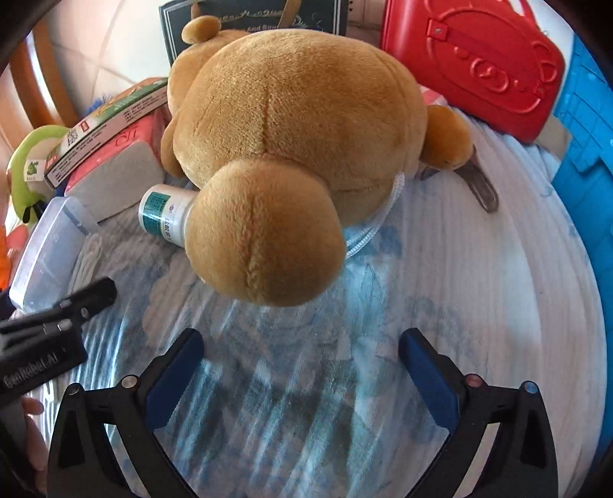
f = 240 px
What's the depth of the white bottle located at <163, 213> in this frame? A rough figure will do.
11 centimetres
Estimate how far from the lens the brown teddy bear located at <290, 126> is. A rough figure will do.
5 centimetres
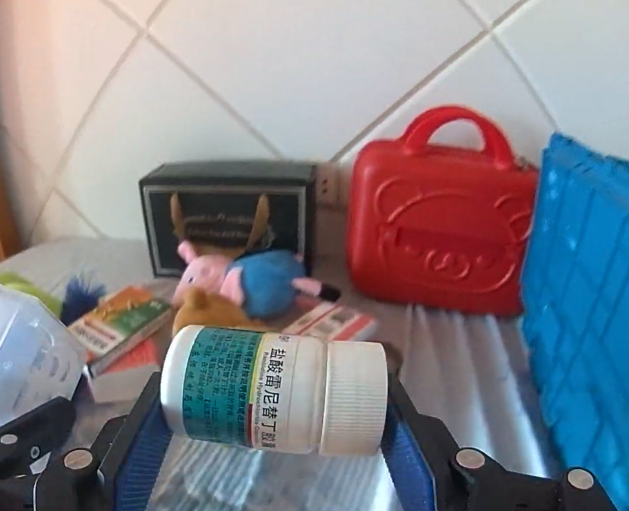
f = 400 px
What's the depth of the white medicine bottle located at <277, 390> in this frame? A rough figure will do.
9 centimetres
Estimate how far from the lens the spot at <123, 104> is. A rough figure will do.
65 centimetres
